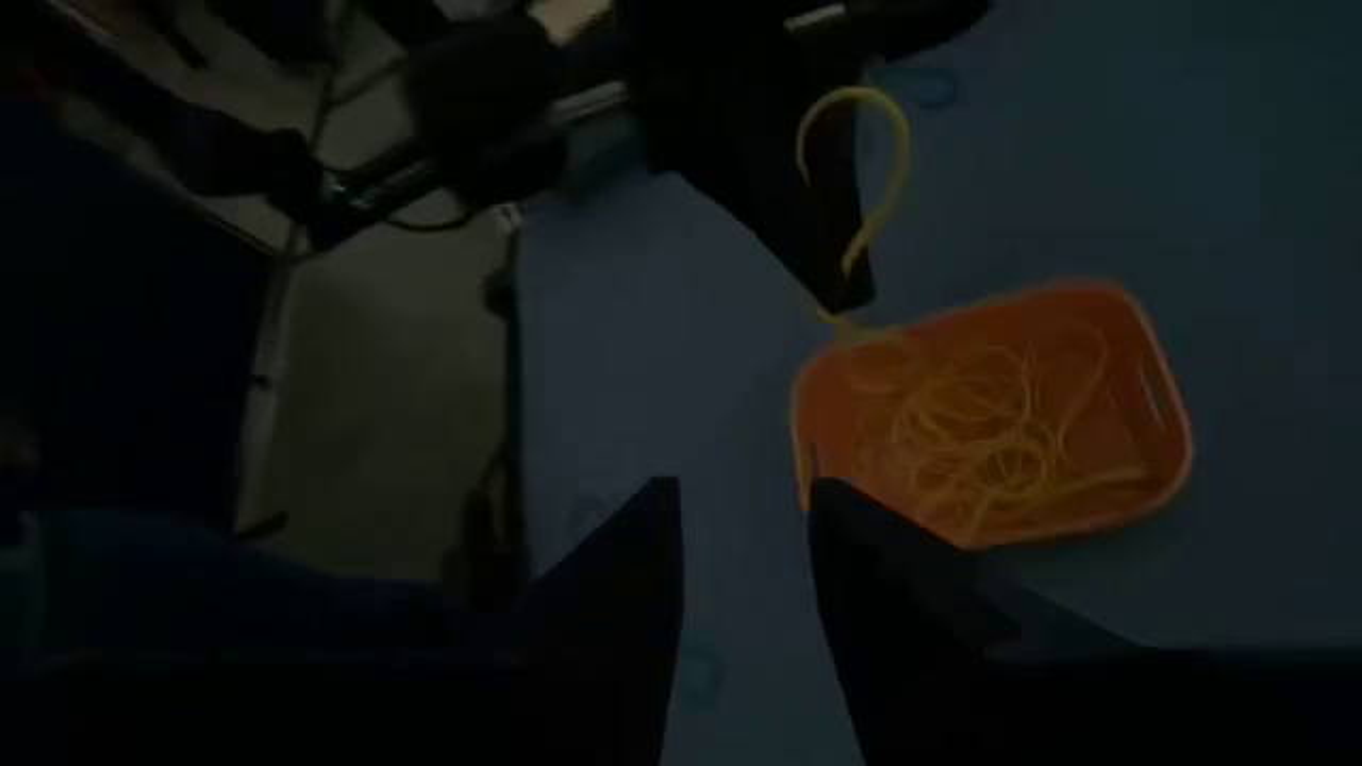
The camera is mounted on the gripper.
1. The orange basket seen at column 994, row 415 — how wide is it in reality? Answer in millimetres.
106
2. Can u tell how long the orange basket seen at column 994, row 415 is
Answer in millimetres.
156
